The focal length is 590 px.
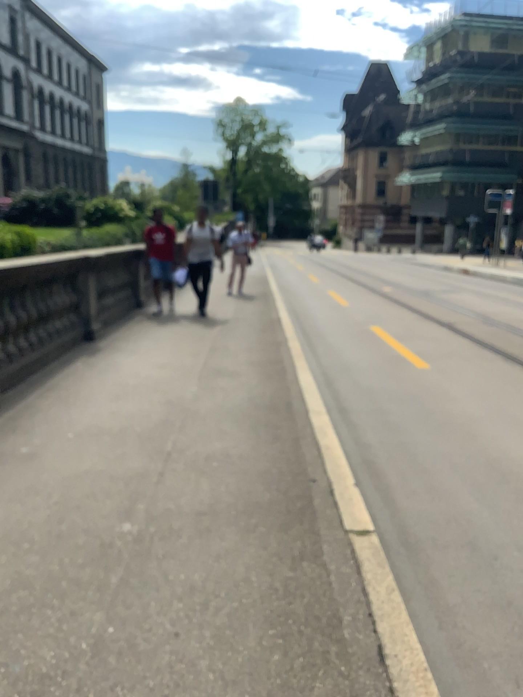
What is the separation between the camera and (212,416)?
4.23 m

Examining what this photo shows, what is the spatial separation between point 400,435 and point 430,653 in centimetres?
221

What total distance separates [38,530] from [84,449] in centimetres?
92

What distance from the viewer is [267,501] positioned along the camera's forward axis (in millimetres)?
3010

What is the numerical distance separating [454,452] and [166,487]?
6.65ft

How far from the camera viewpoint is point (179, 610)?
216 cm

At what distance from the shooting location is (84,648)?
1974mm

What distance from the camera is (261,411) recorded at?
4.40 meters

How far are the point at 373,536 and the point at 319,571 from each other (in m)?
0.43

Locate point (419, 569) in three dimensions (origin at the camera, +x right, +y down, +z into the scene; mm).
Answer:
(708, 1017, 2627)

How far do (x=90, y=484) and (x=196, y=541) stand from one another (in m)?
0.81

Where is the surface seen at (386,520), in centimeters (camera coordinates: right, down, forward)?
(66, 93, 306)

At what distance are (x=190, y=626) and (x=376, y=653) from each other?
2.12 feet

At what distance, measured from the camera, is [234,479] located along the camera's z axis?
3250mm

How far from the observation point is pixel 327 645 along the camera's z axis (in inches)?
79.6

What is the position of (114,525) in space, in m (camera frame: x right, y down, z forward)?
(-0.68, 0.85, 2.73)

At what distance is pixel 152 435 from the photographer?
3.82m

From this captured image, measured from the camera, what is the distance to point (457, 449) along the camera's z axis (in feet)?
13.3
